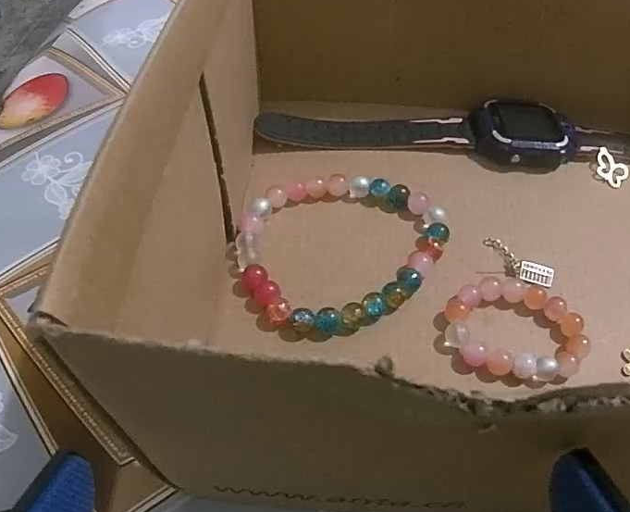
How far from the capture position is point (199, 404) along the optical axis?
0.099 m

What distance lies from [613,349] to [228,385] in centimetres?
17.3

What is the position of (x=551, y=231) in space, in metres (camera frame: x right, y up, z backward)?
(0.103, 0.012, -0.233)

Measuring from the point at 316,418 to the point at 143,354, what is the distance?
0.033m

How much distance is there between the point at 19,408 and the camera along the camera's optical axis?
0.624 ft

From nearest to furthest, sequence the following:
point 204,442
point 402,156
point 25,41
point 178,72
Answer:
point 204,442, point 178,72, point 402,156, point 25,41

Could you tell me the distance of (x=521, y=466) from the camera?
114mm

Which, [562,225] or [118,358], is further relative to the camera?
[562,225]

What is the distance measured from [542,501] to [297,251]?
13.3 cm

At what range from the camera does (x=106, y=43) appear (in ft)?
1.145

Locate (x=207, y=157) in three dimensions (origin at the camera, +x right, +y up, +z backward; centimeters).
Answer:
(-3.7, 3.4, -19.1)

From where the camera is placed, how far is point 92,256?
4.47 inches

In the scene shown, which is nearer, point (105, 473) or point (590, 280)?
point (105, 473)

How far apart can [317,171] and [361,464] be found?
6.13 inches

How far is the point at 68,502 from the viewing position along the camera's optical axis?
0.290ft

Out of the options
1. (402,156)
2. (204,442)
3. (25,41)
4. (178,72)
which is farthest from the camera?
(25,41)

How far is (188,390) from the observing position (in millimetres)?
95

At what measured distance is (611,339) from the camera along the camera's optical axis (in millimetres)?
204

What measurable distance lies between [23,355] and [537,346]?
0.201 metres

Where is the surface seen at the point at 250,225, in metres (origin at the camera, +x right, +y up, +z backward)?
(-0.026, 0.013, -0.231)

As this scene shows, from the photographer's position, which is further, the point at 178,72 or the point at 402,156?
the point at 402,156

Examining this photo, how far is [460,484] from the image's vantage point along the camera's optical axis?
0.128 metres

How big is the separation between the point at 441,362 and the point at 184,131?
120 millimetres
